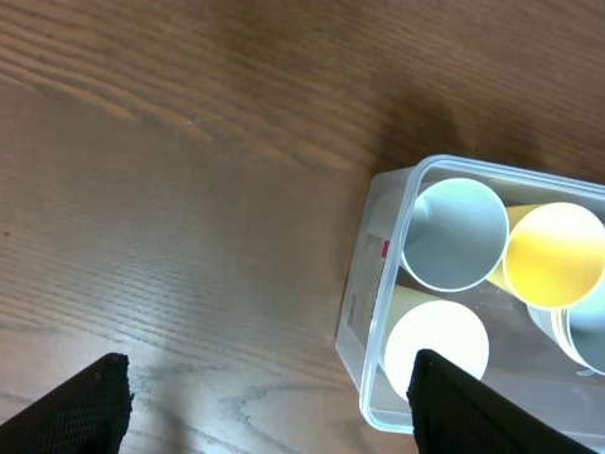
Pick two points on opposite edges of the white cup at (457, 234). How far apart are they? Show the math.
True span ≈ 7.5 cm
Edges: (443, 291), (471, 181)
Span in pixels = √((471 - 443)² + (291 - 181)²) = 114 px
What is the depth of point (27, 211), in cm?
31.9
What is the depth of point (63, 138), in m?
0.315
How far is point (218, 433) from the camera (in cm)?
36.3
